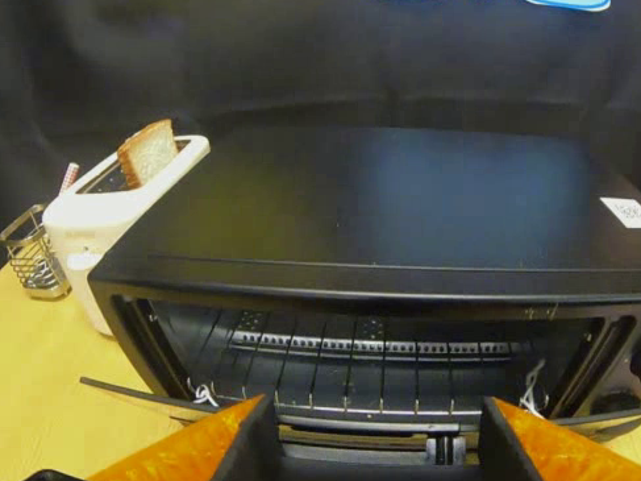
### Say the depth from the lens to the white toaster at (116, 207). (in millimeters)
318mm

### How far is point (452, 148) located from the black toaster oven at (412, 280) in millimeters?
172mm

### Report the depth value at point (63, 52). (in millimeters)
524mm

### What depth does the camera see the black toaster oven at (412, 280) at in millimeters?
168mm

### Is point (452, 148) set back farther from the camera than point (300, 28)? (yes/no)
no

